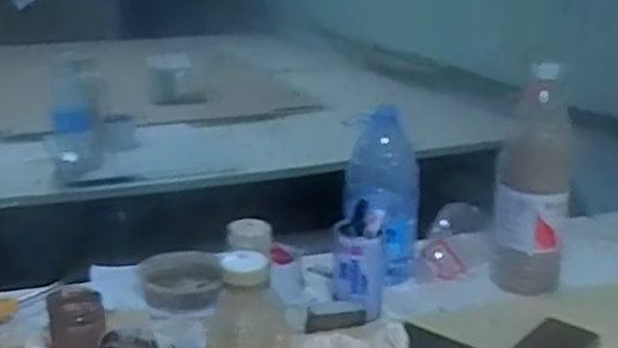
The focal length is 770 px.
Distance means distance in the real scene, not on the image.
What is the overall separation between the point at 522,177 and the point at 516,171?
0.02 m

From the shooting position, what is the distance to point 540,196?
0.99 meters

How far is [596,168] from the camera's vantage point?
5.194 ft

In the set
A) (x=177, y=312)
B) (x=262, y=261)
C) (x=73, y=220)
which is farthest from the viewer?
(x=73, y=220)

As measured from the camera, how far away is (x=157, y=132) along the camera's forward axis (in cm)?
165.2

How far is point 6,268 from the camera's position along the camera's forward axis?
1.52m

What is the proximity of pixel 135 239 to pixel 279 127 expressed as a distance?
1.350 ft

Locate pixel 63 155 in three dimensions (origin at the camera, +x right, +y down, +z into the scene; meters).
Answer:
(-0.509, -0.038, 1.550)

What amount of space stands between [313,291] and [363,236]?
156 millimetres

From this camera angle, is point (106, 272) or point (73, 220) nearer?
point (106, 272)

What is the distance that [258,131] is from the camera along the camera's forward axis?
5.350ft

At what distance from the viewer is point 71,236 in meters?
1.48

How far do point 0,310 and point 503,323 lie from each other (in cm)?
64.3

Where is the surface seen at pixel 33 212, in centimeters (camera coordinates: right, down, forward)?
(-53.3, 7.5, 143.8)

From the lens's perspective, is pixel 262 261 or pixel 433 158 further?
pixel 433 158

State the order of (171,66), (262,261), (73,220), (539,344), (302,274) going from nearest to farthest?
(262,261) < (539,344) < (302,274) < (73,220) < (171,66)

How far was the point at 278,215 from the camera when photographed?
1.69m

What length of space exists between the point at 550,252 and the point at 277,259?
14.05 inches

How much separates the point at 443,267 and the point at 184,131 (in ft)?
2.64

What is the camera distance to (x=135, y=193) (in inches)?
58.50

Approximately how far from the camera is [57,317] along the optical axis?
0.86 meters

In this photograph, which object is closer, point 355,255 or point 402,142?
point 355,255

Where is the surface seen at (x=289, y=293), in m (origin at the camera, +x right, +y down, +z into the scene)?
(-0.026, 0.160, 1.017)
